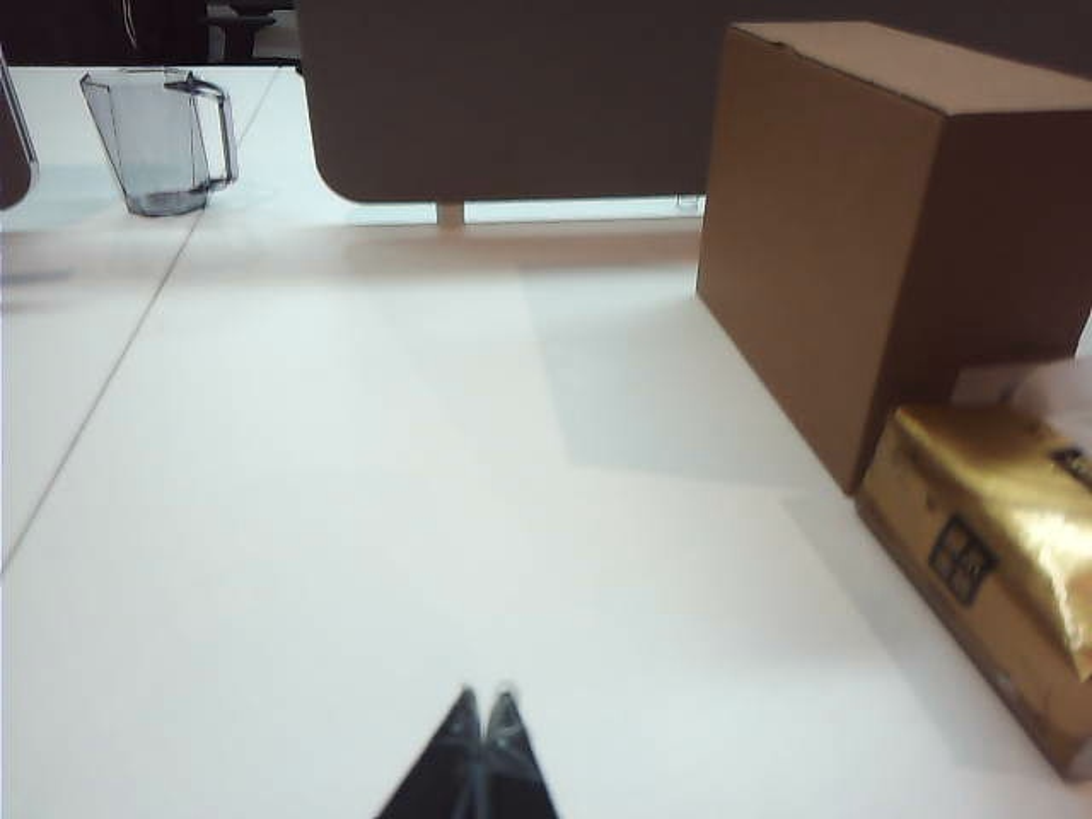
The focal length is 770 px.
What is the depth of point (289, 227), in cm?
63.5
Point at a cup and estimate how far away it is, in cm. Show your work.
Location: (161, 137)
Edges: (105, 153), (231, 111)
Apparent span = sqrt((231 - 105)^2 + (153 - 111)^2) = 133 px
Actual span ≈ 10.4 cm
Depth = focal length * actual span / apparent span = 770 * 10.4 / 133 = 60.2 cm
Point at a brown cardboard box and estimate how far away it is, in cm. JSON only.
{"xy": [888, 224], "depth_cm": 30.9}
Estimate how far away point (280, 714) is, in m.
0.254
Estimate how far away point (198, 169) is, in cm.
64.5
